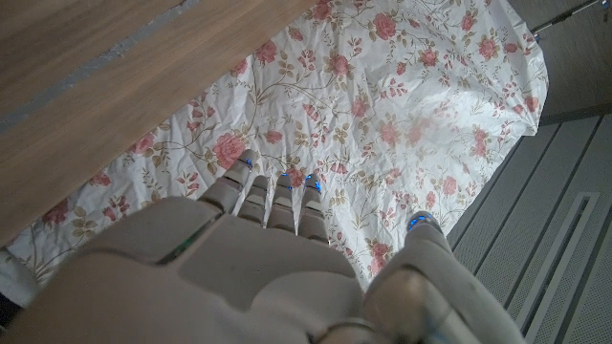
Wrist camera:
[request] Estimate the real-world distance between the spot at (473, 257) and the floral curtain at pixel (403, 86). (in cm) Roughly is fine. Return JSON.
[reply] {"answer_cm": 120}
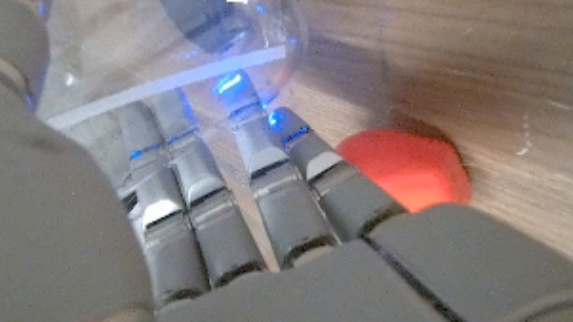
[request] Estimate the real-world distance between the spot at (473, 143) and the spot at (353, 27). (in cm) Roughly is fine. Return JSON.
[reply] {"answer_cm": 7}
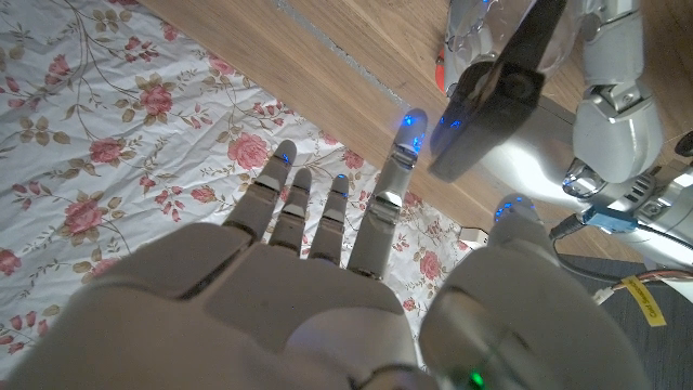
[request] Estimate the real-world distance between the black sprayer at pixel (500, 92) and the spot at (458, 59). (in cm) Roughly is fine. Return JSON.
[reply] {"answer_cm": 12}
